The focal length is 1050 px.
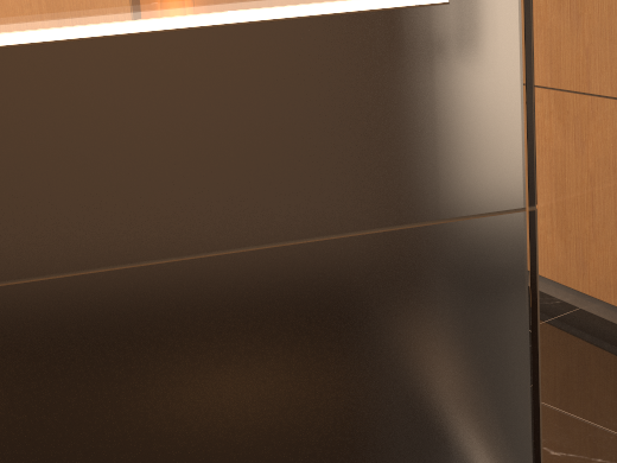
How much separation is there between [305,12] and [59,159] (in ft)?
2.09

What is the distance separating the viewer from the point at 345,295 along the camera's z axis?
2.53 metres

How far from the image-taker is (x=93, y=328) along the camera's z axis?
2.39 metres

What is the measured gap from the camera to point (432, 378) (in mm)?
2651

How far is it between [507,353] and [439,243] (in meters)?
0.35

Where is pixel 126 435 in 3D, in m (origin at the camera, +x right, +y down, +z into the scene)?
(-0.43, 0.48, 2.48)

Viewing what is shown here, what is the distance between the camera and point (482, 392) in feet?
8.86

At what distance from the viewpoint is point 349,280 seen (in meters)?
2.53

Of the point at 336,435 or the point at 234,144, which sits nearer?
the point at 234,144

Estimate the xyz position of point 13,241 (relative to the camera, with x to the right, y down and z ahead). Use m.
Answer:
(-0.65, 0.02, 2.29)

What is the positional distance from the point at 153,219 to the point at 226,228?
0.55 ft

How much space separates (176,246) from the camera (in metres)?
2.39

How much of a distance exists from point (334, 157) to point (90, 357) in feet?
2.38

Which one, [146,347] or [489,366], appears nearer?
[146,347]

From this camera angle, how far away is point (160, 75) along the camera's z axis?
2286 millimetres

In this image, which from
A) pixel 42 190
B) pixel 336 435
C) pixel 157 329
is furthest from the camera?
pixel 336 435

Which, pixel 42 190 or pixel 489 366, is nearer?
pixel 42 190

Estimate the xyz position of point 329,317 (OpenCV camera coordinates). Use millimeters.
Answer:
(49, 205, 2538)

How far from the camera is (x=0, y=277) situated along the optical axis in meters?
2.31

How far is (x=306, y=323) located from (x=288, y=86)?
57 cm

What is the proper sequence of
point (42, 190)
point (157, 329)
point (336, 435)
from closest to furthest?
point (42, 190) < point (157, 329) < point (336, 435)

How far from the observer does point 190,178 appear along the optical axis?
236 cm

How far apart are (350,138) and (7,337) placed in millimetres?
899
